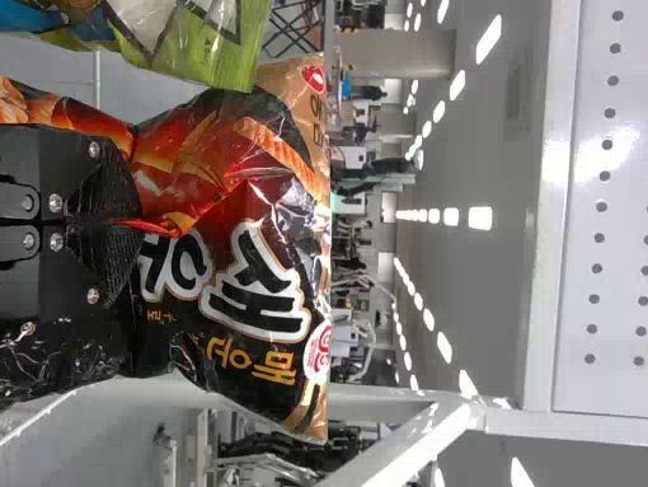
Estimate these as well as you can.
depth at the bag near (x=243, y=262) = 18.6 centimeters
